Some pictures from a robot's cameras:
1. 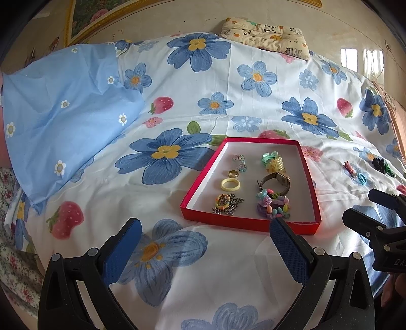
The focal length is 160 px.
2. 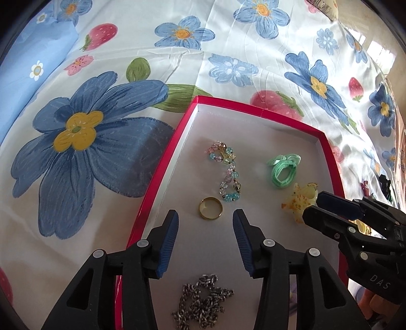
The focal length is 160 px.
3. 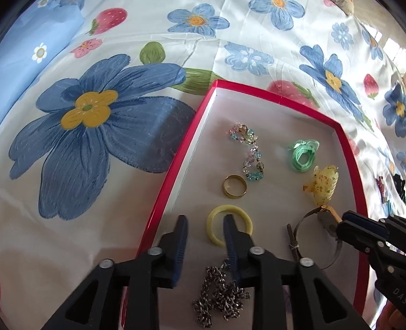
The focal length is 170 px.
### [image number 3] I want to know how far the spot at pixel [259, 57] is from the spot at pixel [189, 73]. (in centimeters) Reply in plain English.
17.0 centimetres or so.

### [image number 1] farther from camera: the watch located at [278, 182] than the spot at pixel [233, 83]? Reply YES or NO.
NO

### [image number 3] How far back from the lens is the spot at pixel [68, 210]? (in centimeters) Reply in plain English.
Maybe 11.0 centimetres.

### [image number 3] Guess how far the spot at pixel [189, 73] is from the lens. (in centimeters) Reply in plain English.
Depth: 23.8 centimetres.

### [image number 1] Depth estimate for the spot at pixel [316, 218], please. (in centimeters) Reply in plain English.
Approximately 18.5 centimetres.

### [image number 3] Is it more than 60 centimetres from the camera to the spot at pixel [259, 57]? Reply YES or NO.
NO

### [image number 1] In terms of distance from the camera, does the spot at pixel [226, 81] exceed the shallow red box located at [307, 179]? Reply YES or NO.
YES

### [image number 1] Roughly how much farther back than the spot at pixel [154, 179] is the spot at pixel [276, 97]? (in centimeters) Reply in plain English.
Roughly 22.7 centimetres.

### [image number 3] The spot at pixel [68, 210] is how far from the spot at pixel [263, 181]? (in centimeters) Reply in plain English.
approx 18.8 centimetres

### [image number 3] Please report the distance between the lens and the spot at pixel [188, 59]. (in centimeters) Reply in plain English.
25.7 centimetres, roughly.

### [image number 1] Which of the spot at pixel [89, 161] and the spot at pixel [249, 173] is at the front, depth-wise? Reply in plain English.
The spot at pixel [249, 173], I think.

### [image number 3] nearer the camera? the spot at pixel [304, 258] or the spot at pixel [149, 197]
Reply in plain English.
Going with the spot at pixel [304, 258].

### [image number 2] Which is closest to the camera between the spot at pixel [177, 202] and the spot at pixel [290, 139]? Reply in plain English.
The spot at pixel [177, 202] is closest.

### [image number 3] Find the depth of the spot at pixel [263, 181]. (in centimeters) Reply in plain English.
Close to 15.8 centimetres.

